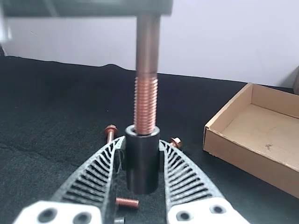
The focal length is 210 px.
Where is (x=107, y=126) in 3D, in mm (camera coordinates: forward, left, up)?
(349, 66, -29)

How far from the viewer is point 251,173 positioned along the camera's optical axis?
0.810 feet

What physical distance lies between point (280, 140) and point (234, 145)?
0.305 feet

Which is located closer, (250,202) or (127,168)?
(127,168)

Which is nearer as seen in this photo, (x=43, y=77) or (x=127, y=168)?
(x=127, y=168)

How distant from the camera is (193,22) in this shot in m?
0.42

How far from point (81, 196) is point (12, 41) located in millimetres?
709

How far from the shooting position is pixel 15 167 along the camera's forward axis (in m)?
0.29

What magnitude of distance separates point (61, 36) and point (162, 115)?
37.5cm

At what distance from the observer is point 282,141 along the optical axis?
28.6cm

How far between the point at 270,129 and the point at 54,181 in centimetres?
30.2

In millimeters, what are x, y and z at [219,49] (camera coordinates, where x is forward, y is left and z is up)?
(425, -144, 119)

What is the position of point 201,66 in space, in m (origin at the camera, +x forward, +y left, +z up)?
(0.458, -0.115, 0.092)

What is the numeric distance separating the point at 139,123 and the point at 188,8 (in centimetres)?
36.5

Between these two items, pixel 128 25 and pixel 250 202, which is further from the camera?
pixel 128 25

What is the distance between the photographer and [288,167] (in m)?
0.21

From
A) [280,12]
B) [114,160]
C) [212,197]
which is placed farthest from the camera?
[280,12]

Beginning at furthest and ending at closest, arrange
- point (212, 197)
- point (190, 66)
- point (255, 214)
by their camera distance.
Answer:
point (190, 66), point (255, 214), point (212, 197)

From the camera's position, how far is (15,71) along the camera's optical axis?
1.910 feet

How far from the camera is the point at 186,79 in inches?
18.54

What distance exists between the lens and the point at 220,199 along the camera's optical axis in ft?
0.28

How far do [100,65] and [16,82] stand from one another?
0.20 m

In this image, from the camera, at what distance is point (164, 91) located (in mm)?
432
